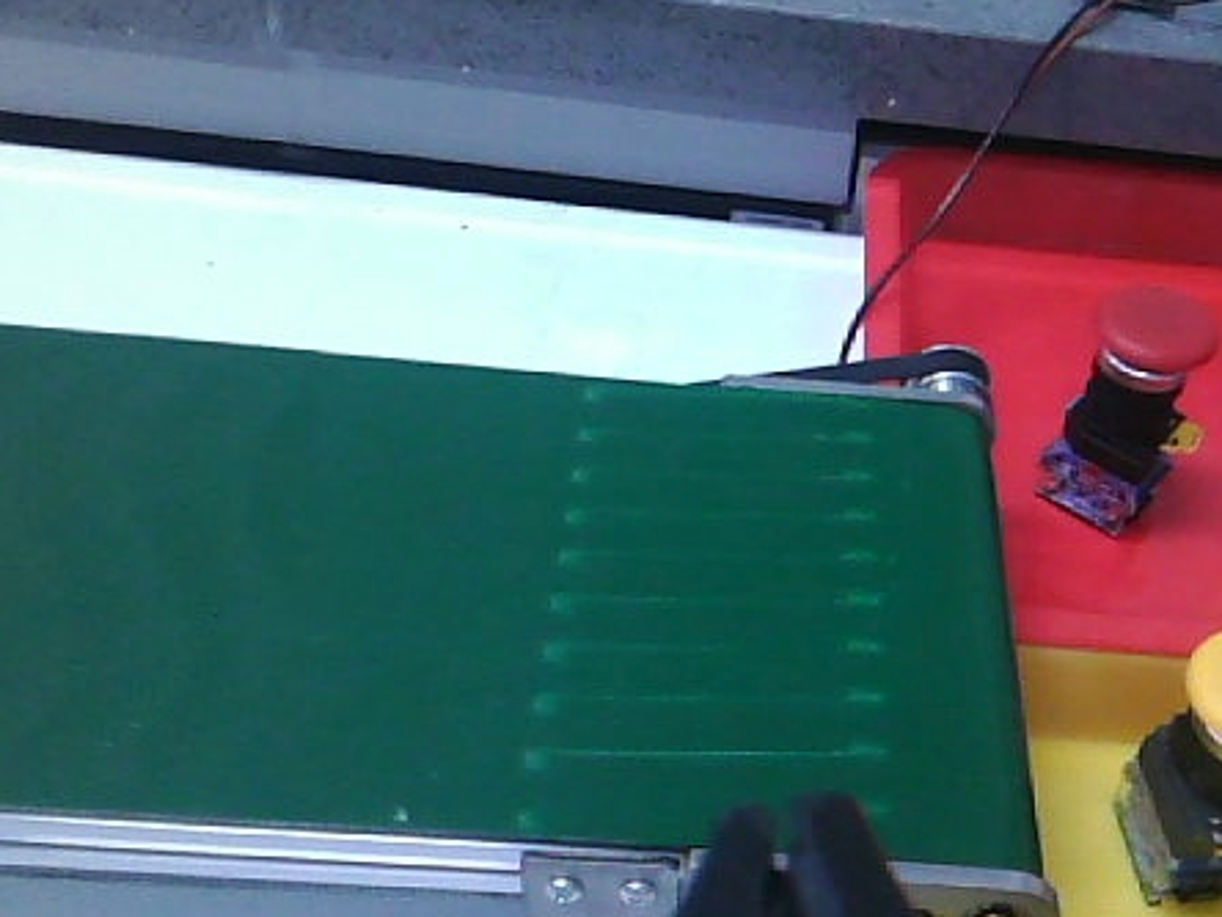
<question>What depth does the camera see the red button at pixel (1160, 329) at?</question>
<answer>40.5cm</answer>
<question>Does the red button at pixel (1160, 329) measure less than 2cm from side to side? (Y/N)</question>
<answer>N</answer>
